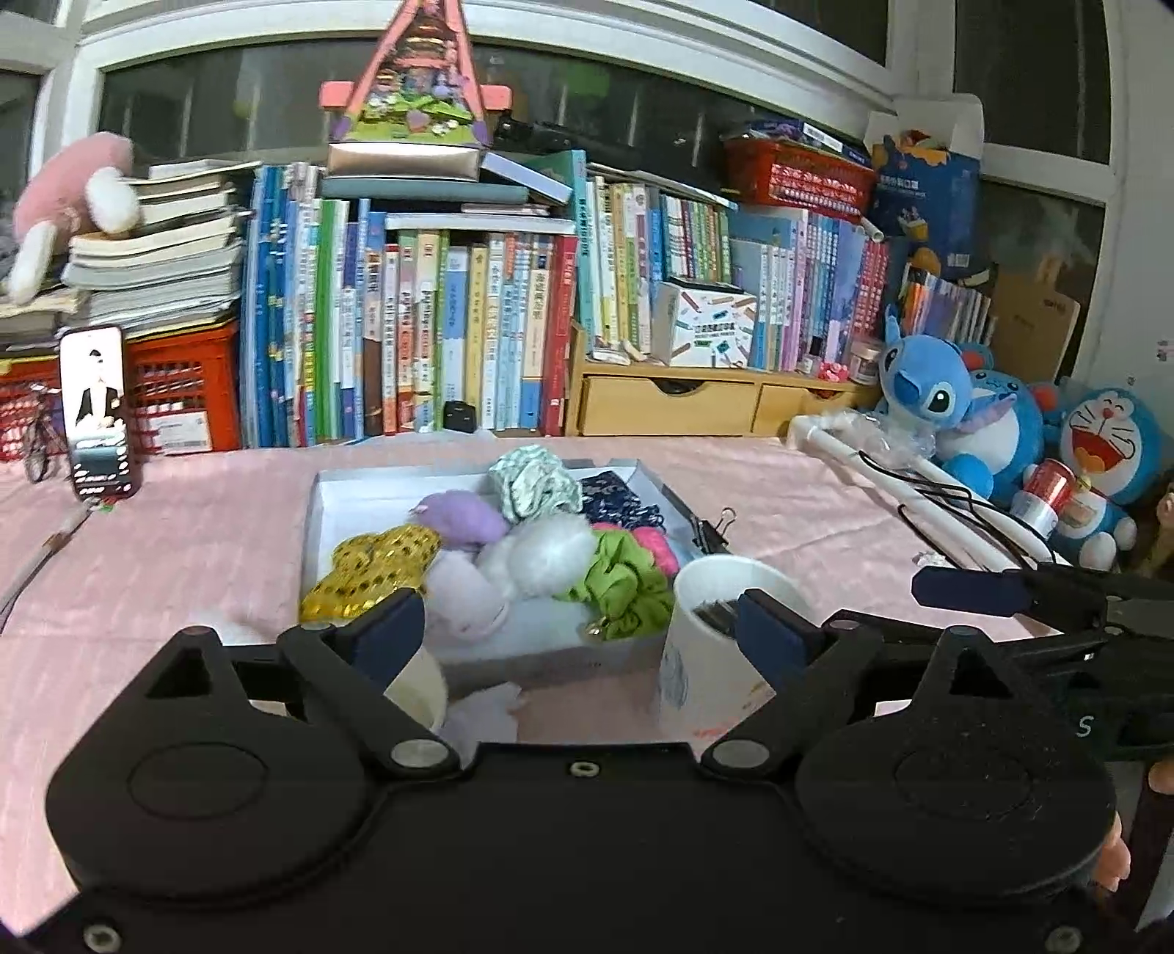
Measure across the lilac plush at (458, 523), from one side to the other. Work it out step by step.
True span: about 3.9 cm
Opposite edges: (443, 542), (480, 497)
Span in pixels = sqrt((480 - 443)^2 + (542 - 497)^2) = 58 px
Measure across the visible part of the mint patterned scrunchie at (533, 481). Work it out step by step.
True span: about 5.7 cm
Opposite edges: (493, 490), (572, 476)
Span in pixels = sqrt((572 - 493)^2 + (490 - 476)^2) = 80 px
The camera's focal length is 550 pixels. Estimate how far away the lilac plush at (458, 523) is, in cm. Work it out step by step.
Depth = focal length * true span / span in pixels = 550 * 3.9 / 58 = 37.0 cm
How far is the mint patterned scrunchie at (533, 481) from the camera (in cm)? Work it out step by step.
Depth = focal length * true span / span in pixels = 550 * 5.7 / 80 = 39.2 cm
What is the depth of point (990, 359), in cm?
67.9
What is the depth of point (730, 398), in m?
0.67
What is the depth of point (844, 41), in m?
0.67
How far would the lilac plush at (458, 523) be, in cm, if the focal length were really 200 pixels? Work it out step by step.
Depth = focal length * true span / span in pixels = 200 * 3.9 / 58 = 13.4 cm
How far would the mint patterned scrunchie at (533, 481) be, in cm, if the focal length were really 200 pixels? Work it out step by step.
Depth = focal length * true span / span in pixels = 200 * 5.7 / 80 = 14.2 cm
